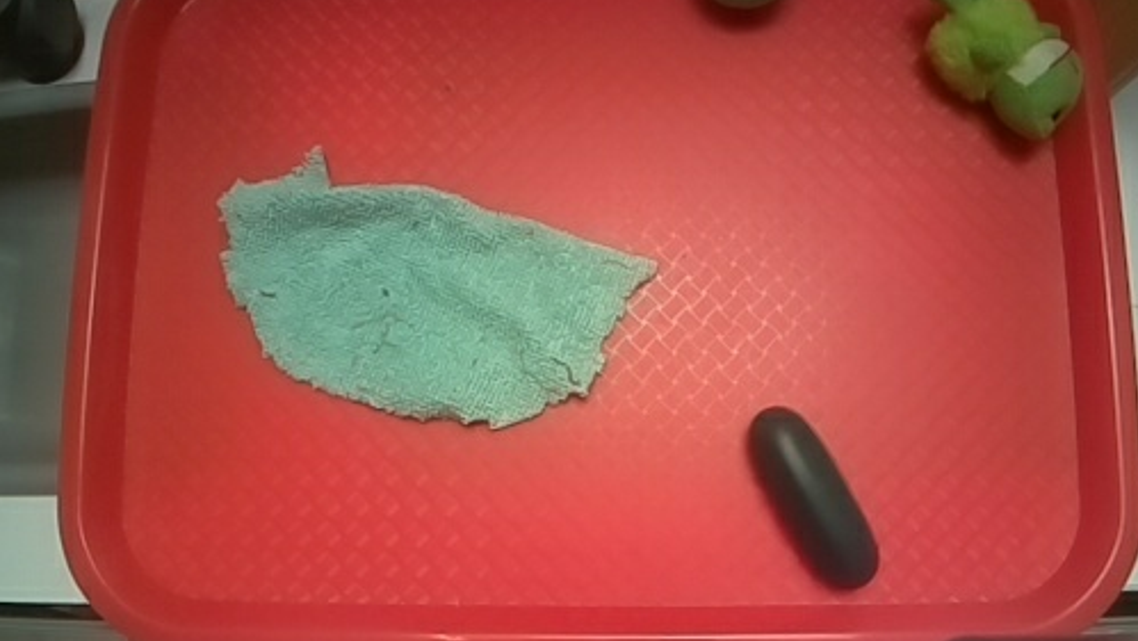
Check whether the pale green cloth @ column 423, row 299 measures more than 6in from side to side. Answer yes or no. no
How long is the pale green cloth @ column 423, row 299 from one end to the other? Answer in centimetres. 16.3cm
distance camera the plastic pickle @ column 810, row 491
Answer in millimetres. 271mm
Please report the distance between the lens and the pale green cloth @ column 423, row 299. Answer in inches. 11.7in
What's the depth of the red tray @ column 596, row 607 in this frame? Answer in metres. 0.288m
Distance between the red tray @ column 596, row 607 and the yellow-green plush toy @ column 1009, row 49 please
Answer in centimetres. 26.6cm
